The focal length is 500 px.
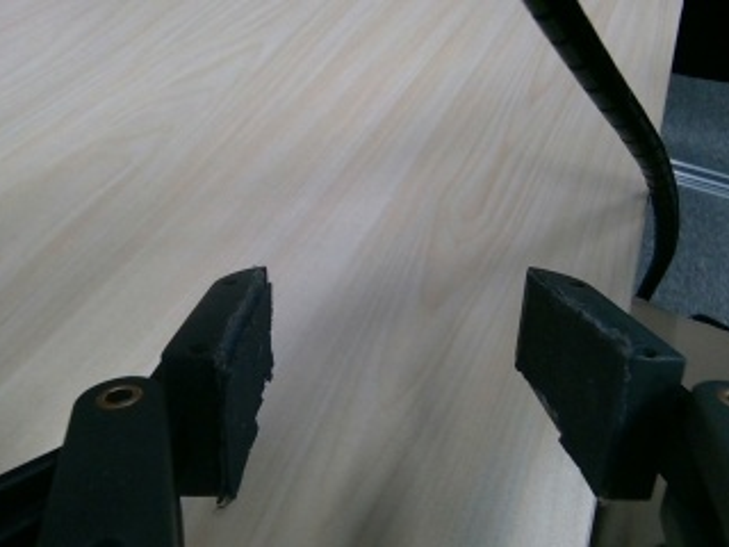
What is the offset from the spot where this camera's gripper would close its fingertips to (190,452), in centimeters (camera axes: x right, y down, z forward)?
(-3.2, 1.9, -4.2)

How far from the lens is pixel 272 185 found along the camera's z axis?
0.753 ft

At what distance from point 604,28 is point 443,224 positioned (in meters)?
0.217

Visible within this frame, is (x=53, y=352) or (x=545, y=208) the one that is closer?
(x=53, y=352)

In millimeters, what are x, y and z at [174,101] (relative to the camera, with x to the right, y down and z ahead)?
(-105, -95, 270)

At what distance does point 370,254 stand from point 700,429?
0.489 feet

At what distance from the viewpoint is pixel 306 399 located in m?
0.165

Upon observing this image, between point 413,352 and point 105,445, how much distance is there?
0.422 ft

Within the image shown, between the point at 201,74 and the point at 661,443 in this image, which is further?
the point at 201,74

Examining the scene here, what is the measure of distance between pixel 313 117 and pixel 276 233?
8.4 cm

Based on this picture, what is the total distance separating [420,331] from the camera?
0.182 m

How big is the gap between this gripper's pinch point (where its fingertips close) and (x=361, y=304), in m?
0.077

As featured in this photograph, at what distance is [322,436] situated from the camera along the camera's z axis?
158 mm

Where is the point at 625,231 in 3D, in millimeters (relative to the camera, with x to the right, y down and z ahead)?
(112, -18, 215)

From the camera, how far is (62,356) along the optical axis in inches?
6.82

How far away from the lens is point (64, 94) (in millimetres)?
274

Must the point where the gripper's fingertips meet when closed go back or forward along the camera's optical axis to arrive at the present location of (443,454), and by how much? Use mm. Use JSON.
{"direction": "forward", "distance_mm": 41}

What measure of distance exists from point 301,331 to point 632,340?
12.5 centimetres

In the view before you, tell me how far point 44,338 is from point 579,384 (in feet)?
0.592

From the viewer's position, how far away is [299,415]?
0.532 feet

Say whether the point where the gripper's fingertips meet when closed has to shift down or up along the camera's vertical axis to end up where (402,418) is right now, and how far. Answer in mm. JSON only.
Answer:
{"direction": "down", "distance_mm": 40}

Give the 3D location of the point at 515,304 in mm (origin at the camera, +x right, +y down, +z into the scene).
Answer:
(58, 12, 191)

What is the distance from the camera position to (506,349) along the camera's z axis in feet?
0.586

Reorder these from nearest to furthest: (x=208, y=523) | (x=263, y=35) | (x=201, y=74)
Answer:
1. (x=208, y=523)
2. (x=201, y=74)
3. (x=263, y=35)

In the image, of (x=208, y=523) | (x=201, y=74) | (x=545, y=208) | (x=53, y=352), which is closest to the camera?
(x=208, y=523)

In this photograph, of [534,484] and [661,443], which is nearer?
[661,443]

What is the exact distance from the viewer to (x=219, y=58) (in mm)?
300
